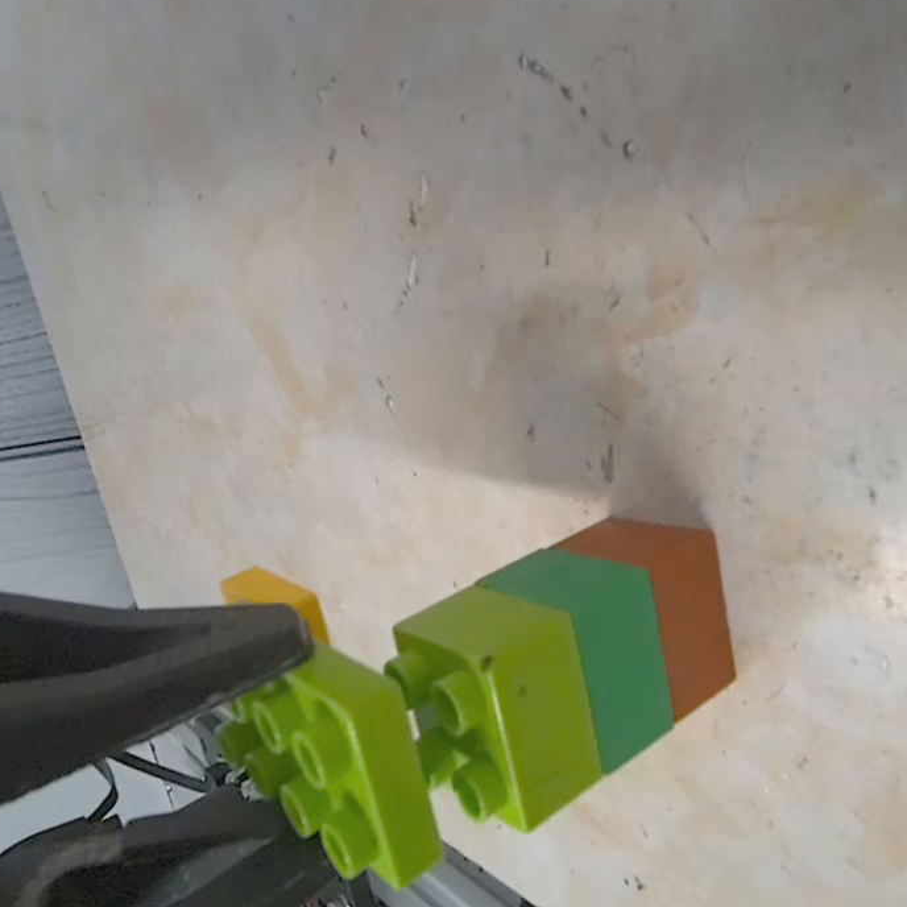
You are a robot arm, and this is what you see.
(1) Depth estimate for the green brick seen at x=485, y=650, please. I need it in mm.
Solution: About 146mm.
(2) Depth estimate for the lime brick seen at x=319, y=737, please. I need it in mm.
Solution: About 134mm.
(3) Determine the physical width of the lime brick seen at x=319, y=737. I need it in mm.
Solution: It's about 37mm across.
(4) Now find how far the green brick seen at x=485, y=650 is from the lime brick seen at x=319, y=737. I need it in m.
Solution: ~0.029m
